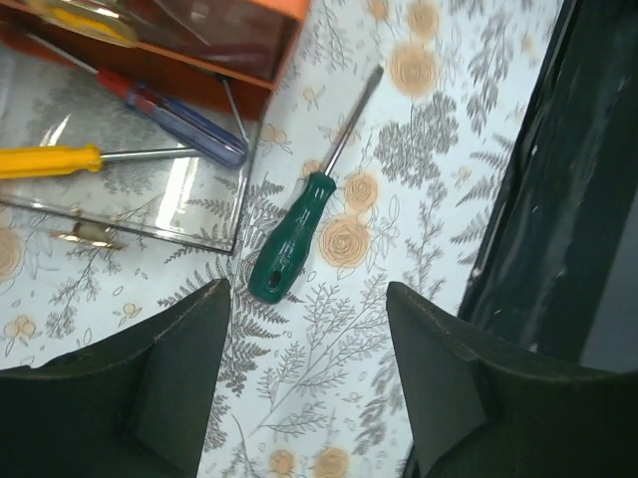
To get the blue-and-red screwdriver at x=184, y=124 to the horizontal middle of the wrist-camera image, which way does it need to be moved sideways? right
In the picture, would the blue-and-red screwdriver at x=184, y=124 be moved right or left to get to the green screwdriver at x=289, y=244? right
To line up with the yellow screwdriver at x=50, y=160, should the gripper head left or head right? left
Ignoring left and right, is the yellow screwdriver at x=50, y=160 up or down from the green screwdriver at x=289, y=244 in the picture? up
In image coordinates, must the green screwdriver at x=289, y=244 move up or down to reach the blue-and-red screwdriver at x=184, y=124? up
